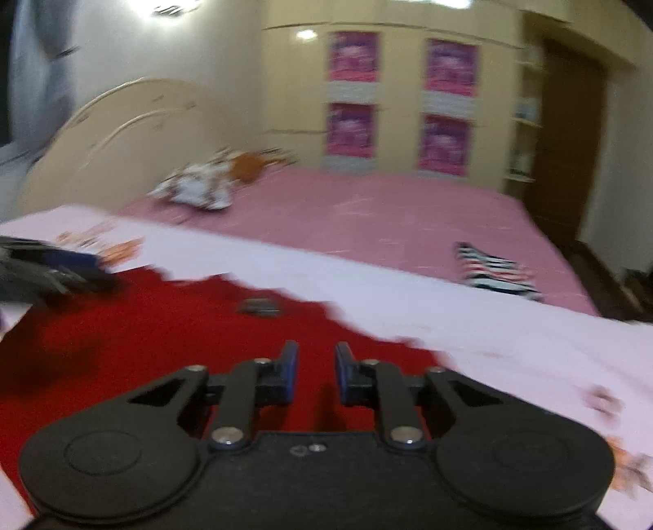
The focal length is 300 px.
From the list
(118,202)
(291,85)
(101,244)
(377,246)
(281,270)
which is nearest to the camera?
(281,270)

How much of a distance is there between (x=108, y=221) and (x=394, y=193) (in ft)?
3.91

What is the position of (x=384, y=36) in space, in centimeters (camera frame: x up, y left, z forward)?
(181.6, -47.6, 169.2)

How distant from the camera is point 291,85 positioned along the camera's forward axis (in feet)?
6.94

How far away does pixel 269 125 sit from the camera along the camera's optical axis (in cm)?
235.4

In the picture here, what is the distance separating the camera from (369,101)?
2037 millimetres

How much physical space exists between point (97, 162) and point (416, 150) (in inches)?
84.07

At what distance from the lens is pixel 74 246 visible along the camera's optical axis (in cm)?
38.2

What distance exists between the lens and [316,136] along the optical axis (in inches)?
91.01

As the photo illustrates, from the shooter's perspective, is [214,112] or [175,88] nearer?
[175,88]

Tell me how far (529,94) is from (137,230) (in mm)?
2948

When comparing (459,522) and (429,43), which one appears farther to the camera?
(429,43)

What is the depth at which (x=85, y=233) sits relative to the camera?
16.60 inches

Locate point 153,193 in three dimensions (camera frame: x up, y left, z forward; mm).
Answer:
(380, 744, 1172)

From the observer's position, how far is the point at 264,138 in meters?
2.43

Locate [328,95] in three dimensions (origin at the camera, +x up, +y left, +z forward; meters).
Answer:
(1.459, -0.062, 2.094)

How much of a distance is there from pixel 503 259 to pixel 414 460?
95.9 centimetres

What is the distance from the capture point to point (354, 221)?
1.04 metres

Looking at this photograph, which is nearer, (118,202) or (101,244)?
(101,244)

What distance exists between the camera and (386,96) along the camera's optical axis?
6.476ft

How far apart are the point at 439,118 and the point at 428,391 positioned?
2400mm

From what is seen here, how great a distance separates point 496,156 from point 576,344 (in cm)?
229.2

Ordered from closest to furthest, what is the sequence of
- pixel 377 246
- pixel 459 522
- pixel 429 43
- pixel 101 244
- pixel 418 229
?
1. pixel 459 522
2. pixel 101 244
3. pixel 377 246
4. pixel 418 229
5. pixel 429 43
